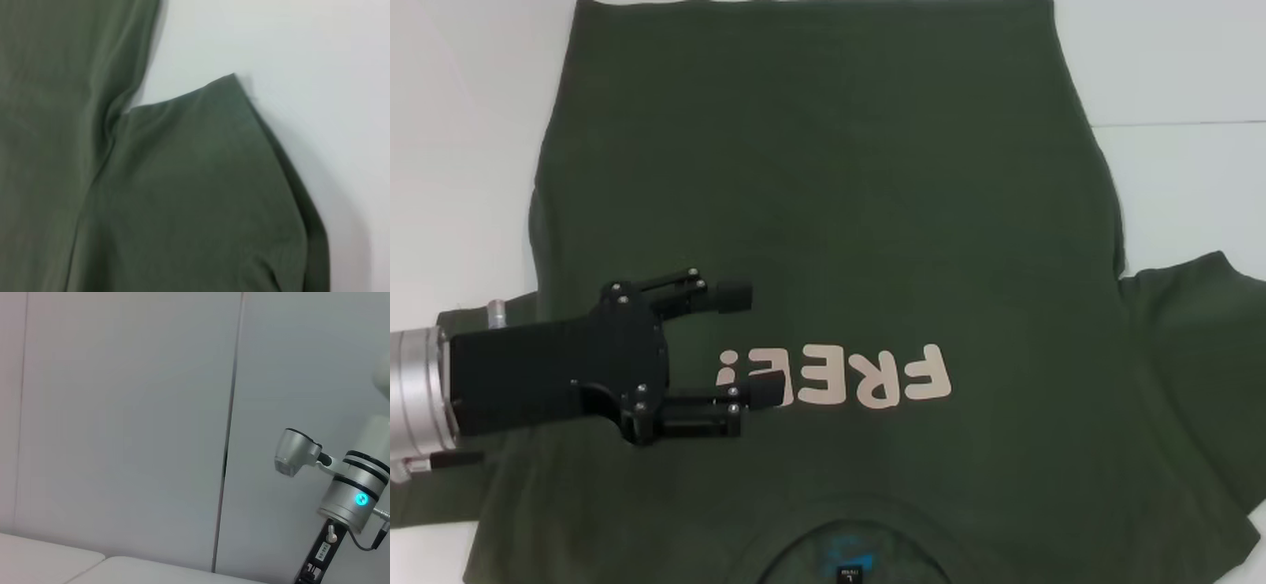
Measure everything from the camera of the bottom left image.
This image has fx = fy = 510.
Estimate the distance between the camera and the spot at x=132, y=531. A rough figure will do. The spot at x=132, y=531 sits about 35 inches away.
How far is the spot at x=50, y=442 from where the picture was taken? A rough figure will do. That's 37 inches.
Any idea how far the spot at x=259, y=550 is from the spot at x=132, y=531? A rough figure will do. 9 inches or so.
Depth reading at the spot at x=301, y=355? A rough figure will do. It's about 32 inches away.
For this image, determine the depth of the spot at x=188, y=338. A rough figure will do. 33 inches or so.
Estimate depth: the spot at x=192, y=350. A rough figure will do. It's 33 inches away.
